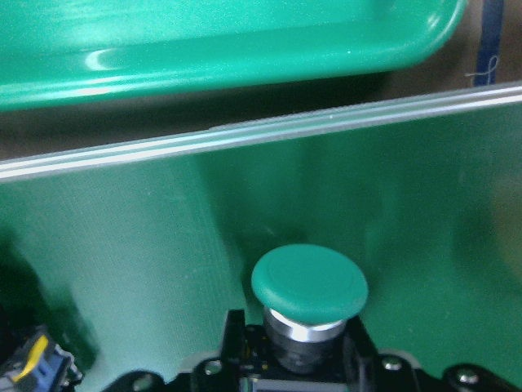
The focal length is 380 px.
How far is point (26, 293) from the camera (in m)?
0.155
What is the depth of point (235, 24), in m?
0.177
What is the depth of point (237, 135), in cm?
13.5
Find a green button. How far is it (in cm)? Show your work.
Location: (311, 283)
Edge pixels: (256, 266), (365, 302)
Apparent size = √((365 - 256)² + (302 - 266)²) = 115 px
Real size ≈ 4.0 cm
Distance from the camera = focal length · real size / apparent size = 380 · 4.0 / 115 = 13.2 cm
